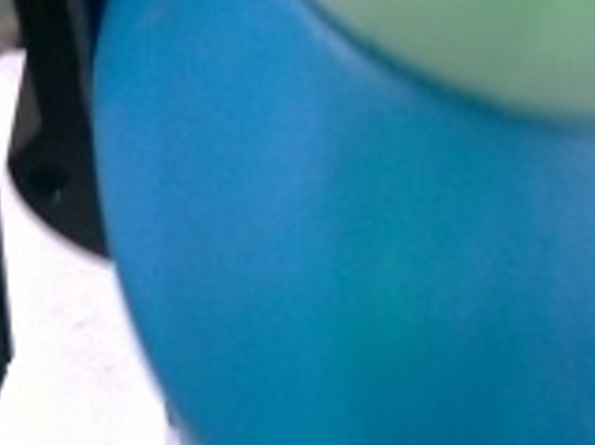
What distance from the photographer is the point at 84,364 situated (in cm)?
29.4

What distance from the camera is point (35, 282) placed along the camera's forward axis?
1.005 ft

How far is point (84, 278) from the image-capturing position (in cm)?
30.7

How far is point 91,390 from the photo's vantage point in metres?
0.290

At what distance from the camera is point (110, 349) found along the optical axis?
0.969ft
